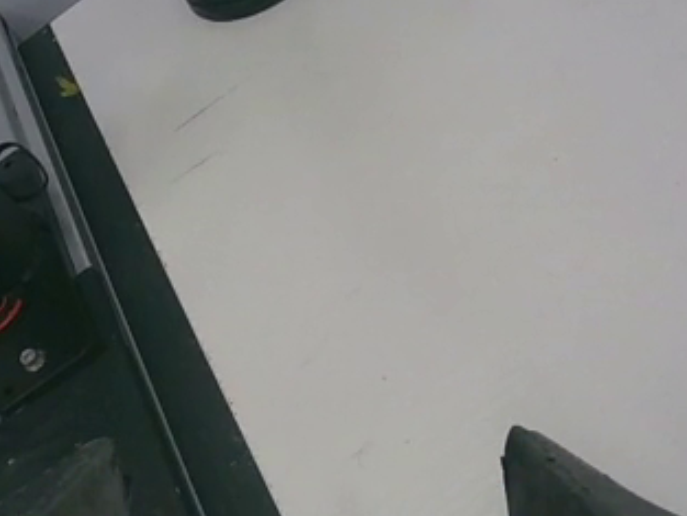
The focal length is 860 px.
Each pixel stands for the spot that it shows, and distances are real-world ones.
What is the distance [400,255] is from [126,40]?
0.314 metres

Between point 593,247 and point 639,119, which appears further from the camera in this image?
point 639,119

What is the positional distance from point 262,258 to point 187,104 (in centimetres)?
15.1

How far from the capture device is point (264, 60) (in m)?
0.544

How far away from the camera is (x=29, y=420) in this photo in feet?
1.446

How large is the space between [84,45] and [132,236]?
0.684 feet

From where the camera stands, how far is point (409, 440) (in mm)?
357

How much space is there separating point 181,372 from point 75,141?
22.7 cm

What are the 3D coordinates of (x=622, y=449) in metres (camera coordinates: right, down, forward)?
(0.105, 0.072, 0.319)

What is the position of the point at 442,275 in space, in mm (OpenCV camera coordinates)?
(45, 9, 398)

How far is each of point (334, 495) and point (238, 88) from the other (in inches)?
11.04

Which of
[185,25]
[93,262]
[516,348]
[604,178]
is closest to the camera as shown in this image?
[516,348]

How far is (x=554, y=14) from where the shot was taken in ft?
1.528

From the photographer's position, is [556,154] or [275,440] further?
[556,154]

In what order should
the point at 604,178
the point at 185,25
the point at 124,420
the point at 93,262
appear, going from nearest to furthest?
the point at 604,178 < the point at 124,420 < the point at 93,262 < the point at 185,25

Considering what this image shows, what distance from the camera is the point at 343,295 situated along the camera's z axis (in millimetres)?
414

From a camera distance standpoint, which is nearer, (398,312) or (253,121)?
(398,312)

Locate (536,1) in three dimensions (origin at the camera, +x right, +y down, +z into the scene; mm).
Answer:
(103, -136, 477)

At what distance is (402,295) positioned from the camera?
1.315 ft

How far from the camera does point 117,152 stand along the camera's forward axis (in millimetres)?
552

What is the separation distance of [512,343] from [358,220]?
11.2 centimetres

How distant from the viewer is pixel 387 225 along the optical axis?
0.428m

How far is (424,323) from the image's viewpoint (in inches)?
15.20
